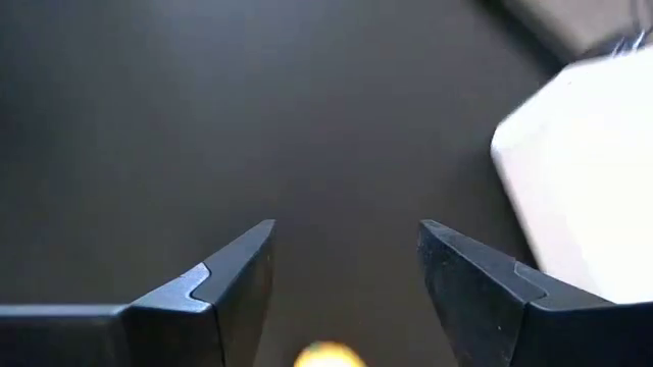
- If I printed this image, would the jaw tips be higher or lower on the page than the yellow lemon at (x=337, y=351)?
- Higher
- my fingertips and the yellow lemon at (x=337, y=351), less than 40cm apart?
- Yes
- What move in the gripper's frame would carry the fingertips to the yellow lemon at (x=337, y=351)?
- Left by 0.1cm; down by 14.9cm; forward by 9.3cm
